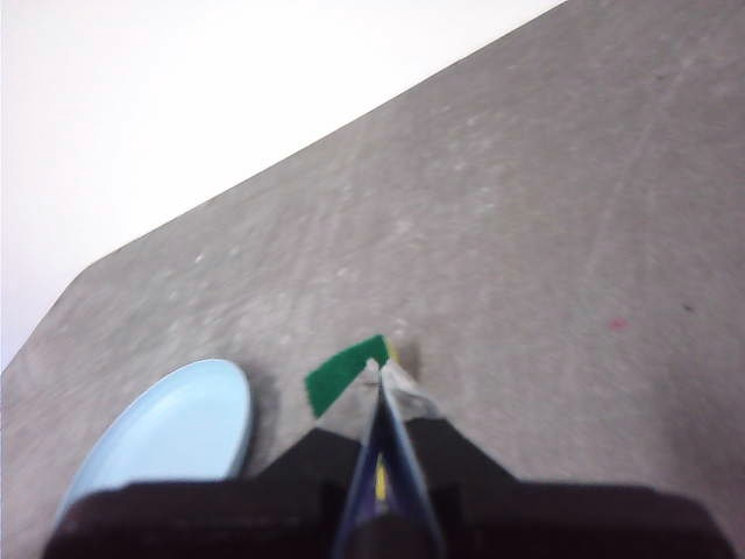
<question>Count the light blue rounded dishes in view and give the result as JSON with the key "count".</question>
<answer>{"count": 1}</answer>
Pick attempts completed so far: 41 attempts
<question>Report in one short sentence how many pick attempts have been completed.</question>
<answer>41 pick attempts have been completed.</answer>
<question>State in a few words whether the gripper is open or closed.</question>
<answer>It looks closed.</answer>
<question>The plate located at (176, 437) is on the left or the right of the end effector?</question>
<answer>Left.</answer>
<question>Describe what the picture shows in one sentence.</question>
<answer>A gripper points over a grey-brown surface with a light blue dish on the left and a small green item near its fingertips, with a plain white area behind.</answer>
